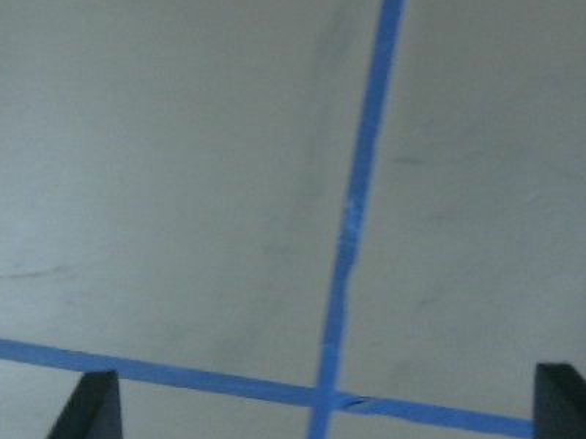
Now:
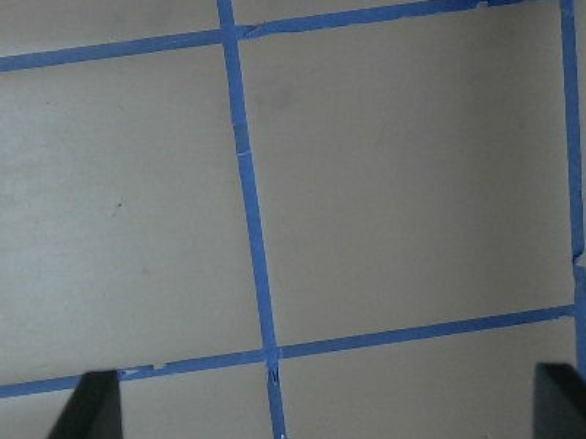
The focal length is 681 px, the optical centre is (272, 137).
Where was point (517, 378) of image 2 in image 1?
out of view
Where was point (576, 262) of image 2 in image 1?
out of view
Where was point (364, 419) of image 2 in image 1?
out of view
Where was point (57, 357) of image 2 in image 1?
out of view
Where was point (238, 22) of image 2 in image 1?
[341, 387]
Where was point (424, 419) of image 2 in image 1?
out of view
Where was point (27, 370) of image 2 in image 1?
out of view
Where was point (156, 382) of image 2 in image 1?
out of view
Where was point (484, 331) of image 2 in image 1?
out of view
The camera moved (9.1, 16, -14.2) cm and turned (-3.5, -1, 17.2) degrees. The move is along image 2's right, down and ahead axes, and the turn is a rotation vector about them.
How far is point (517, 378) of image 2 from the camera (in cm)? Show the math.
Same point in image 1: out of view, so can't triangulate
Depth by eye: about 52.1 cm
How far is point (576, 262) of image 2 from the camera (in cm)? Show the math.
Same point in image 1: out of view, so can't triangulate
Depth by eye: about 50.7 cm
